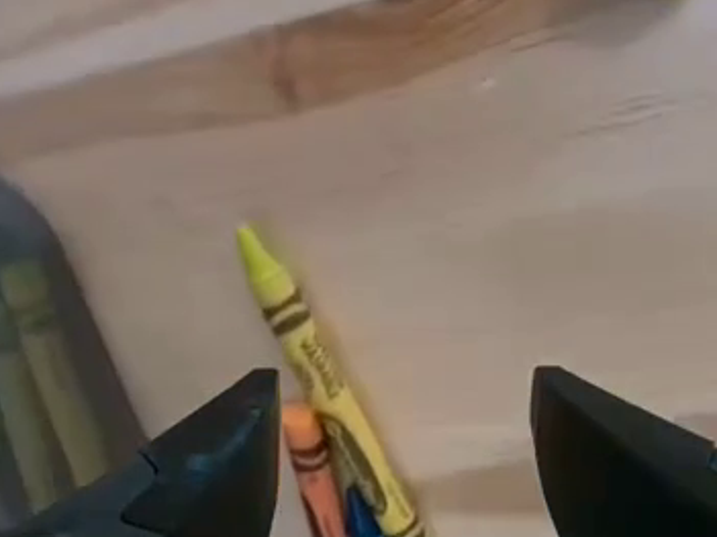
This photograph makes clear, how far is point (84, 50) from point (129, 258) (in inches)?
1.64

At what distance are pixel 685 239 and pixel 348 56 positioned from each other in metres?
0.070

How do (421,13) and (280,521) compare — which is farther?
(280,521)

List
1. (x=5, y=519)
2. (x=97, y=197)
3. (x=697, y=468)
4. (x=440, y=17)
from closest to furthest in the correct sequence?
(x=697, y=468)
(x=440, y=17)
(x=97, y=197)
(x=5, y=519)

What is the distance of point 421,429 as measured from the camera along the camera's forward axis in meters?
0.145

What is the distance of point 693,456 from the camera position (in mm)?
73

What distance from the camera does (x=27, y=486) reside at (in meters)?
0.152

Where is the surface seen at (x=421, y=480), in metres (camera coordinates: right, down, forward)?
(0.014, 0.049, 0.151)

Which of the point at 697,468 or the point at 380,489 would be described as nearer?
the point at 697,468

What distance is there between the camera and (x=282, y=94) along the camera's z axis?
12.2 centimetres

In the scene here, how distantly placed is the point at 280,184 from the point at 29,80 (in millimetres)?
52

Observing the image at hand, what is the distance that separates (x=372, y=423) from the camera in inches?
5.77

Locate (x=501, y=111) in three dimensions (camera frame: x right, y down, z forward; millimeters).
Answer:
(25, -28, 118)

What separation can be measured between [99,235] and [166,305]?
2.0 centimetres

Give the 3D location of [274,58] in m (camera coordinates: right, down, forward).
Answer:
(-0.015, -0.038, 0.120)

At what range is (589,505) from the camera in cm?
8.5

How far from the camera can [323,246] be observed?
0.132 meters

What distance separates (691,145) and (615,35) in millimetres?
24

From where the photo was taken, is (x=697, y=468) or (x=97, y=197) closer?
(x=697, y=468)

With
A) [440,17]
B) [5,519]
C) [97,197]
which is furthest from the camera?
[5,519]

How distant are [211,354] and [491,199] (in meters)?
0.069

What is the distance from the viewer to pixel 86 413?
0.474 ft

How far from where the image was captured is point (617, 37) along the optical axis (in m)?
0.112
